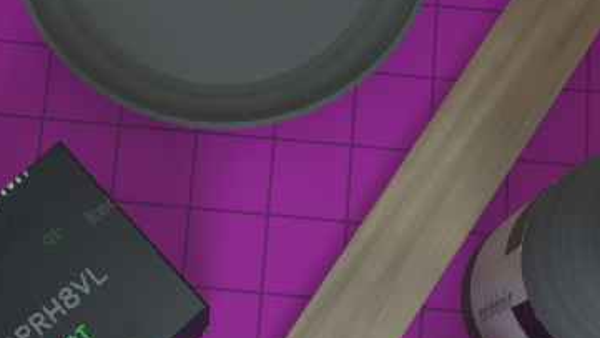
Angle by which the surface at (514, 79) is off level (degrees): 0
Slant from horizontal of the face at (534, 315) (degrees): 90
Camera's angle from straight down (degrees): 14
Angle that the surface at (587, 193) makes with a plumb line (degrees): 31
